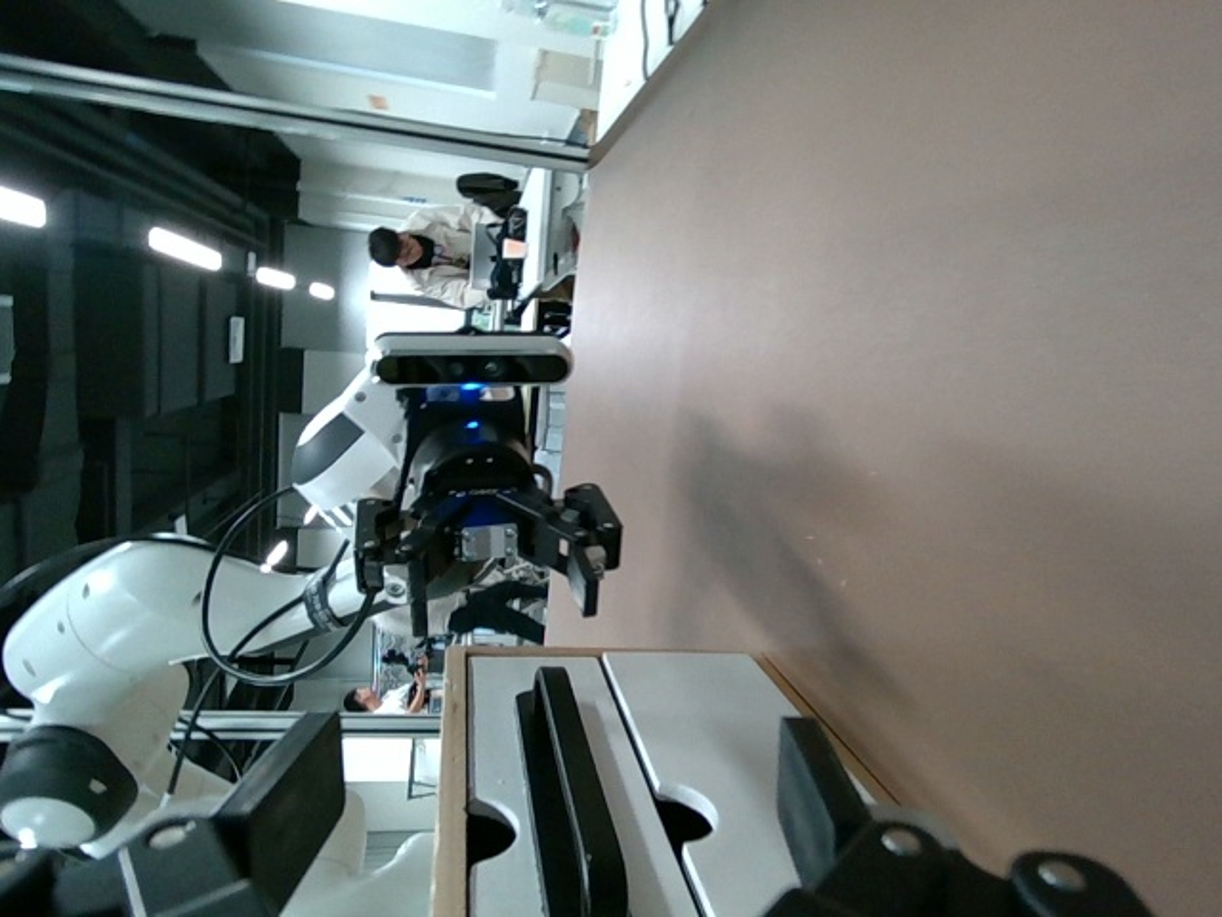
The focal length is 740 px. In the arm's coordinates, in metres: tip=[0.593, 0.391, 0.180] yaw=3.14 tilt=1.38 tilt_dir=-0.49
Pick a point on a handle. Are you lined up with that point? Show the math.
Handle: at (569, 793)
Where the gripper would land, going straight down: right of the picture
Error right in the picture ~ -0.108 m
Error up in the picture ~ -0.019 m
Picture right, in the arm's axes = (cos(yaw), sin(yaw)) = (cos(3.14), sin(3.14)) = (-1.000, 0.002)
Picture up, in the arm's axes = (-sin(yaw), cos(yaw)) = (-0.002, -1.000)
Move = error right * picture right + error up * picture up = -0.108 * (-1.000, 0.002) + (-0.019) * (-0.002, -1.000) = (0.108, 0.019) m
Target = tip + move = (0.593, 0.391) + (0.108, 0.019) = (0.701, 0.410) m
Distance to move = sqrt(0.108**2 + 0.019**2) = 0.110 m
Lined up (within 0.02 m)? 0.110 >= 0.02, so no
